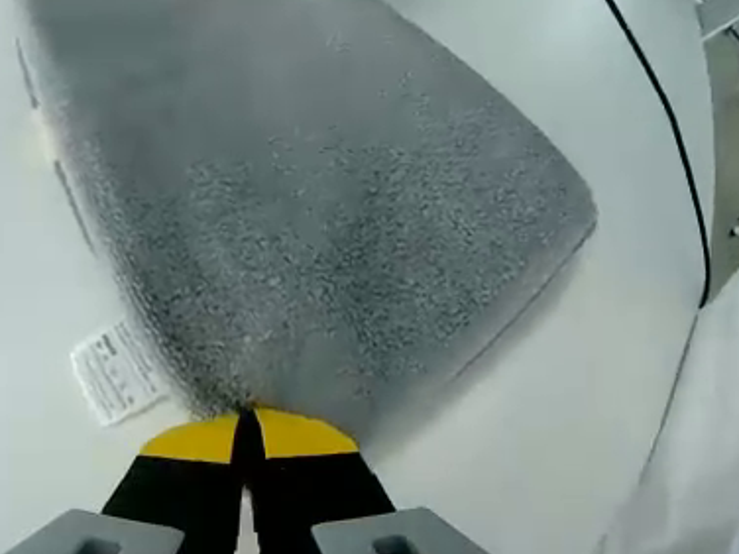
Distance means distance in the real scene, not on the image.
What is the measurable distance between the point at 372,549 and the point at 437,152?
139 millimetres

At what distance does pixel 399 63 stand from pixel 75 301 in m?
0.172

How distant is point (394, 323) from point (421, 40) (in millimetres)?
146

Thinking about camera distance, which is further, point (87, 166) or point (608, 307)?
point (608, 307)

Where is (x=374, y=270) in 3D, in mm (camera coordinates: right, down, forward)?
(2, -2, 137)

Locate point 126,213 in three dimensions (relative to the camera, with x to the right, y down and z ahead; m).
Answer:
(-0.080, -0.020, 0.120)

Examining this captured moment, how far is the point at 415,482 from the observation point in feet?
0.436

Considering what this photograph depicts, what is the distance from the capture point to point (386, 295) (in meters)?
0.134

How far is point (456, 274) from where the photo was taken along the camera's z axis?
14.2cm

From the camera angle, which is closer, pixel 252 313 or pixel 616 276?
pixel 252 313

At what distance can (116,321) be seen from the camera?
12.5 cm

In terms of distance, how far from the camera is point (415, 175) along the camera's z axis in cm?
15.3

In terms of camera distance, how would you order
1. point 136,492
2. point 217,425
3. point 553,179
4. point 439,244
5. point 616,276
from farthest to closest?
point 616,276, point 553,179, point 439,244, point 217,425, point 136,492

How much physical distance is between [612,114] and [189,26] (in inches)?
11.17

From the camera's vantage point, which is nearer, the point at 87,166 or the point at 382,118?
the point at 87,166

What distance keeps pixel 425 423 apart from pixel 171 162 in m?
0.130

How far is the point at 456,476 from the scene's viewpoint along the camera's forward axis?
5.40 inches

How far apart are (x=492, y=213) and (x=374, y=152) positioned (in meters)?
0.051

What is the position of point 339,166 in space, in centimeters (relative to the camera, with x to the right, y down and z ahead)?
(-1.1, -4.0, 14.9)

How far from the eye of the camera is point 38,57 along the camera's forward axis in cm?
12.8

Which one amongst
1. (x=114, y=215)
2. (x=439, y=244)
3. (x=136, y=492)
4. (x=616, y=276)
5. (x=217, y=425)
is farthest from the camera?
(x=616, y=276)

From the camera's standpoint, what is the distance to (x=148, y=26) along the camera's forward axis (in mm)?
153

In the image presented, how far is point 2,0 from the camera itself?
16.7cm
